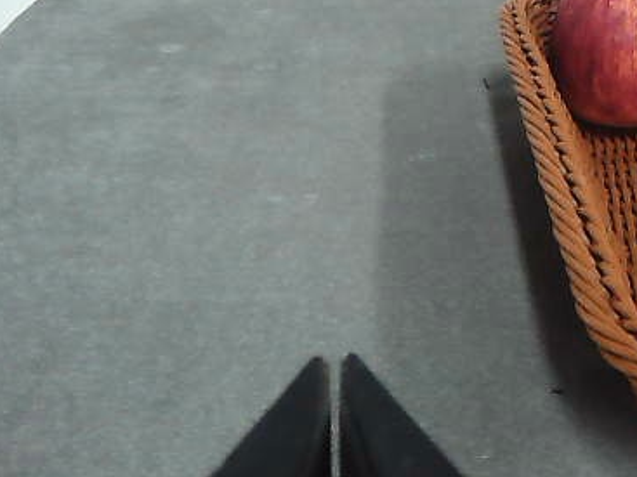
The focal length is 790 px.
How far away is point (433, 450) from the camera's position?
9.4 centimetres

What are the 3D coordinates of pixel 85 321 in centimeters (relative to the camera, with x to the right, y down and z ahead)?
(-9.0, 3.2, 31.1)

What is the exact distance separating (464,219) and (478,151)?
0.061 meters

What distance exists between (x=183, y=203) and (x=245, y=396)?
0.422 feet

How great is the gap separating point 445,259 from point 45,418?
165 millimetres

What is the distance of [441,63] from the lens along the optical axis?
1.615 ft

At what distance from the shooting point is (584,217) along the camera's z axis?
10.09 inches

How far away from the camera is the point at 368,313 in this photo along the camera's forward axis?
30.7 cm

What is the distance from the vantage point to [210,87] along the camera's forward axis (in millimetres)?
478

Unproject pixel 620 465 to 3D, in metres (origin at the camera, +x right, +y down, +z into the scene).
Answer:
(0.093, 0.070, 0.246)

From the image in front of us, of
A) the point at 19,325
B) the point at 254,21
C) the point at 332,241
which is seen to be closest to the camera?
the point at 19,325

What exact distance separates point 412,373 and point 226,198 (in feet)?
0.461

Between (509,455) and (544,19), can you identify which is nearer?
(509,455)

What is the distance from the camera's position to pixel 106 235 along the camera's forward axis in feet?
1.172

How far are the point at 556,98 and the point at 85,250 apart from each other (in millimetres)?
214

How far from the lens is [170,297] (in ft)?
1.050

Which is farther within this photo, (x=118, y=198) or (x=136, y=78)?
(x=136, y=78)

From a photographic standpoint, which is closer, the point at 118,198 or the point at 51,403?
the point at 51,403

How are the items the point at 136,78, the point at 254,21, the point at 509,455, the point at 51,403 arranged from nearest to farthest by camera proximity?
the point at 509,455, the point at 51,403, the point at 136,78, the point at 254,21

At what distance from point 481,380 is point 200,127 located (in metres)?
0.230

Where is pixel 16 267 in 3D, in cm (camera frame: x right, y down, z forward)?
(-12.8, 1.2, 34.1)

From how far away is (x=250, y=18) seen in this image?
1.897ft

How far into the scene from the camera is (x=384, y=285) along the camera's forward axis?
0.320m
